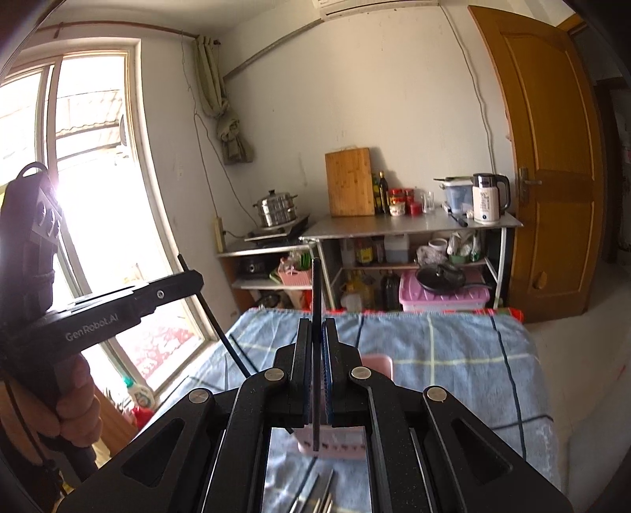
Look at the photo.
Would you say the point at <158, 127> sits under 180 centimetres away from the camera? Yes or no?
Yes
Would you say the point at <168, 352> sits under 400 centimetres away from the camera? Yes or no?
Yes
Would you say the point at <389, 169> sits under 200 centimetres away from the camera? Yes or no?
Yes
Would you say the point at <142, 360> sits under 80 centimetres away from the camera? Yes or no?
No
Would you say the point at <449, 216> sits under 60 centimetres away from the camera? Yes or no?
No
